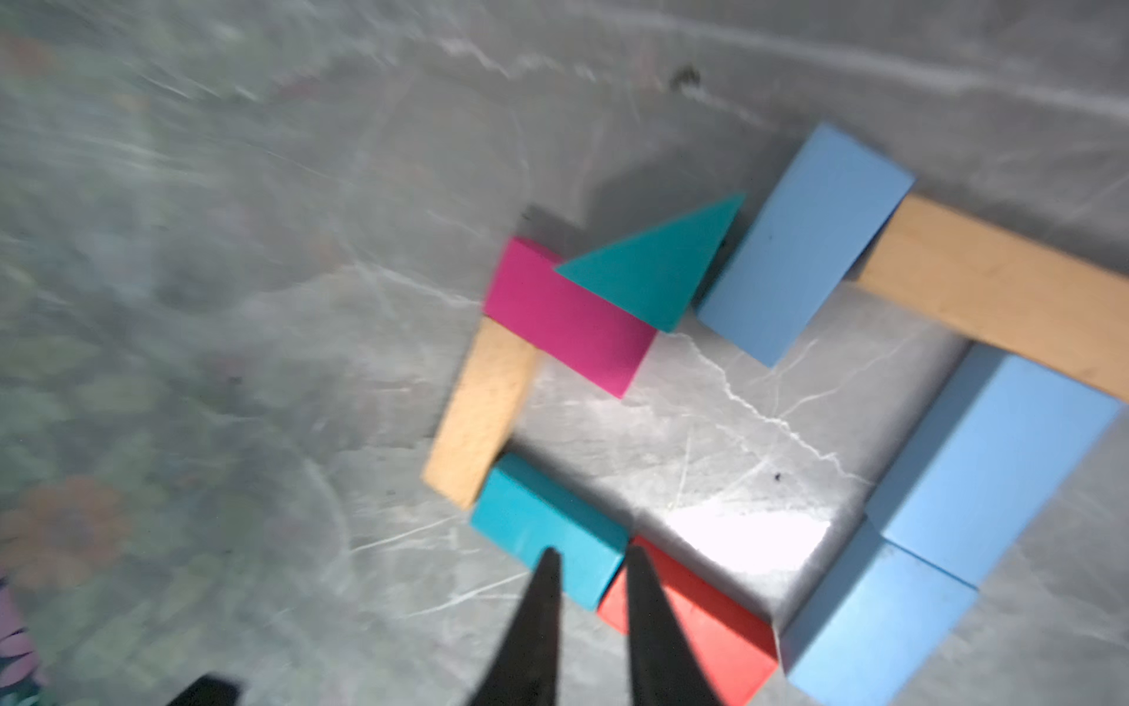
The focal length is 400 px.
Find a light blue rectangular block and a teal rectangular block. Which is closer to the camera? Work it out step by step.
Light blue rectangular block: at (832, 202), depth: about 10.9 cm
Teal rectangular block: at (531, 516), depth: about 15.0 cm
Comparison: 10.9 < 15.0
Closer: light blue rectangular block
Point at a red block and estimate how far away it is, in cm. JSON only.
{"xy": [731, 638], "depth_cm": 13.8}
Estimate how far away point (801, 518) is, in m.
0.140
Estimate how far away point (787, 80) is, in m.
0.120
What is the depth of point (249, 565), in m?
0.224
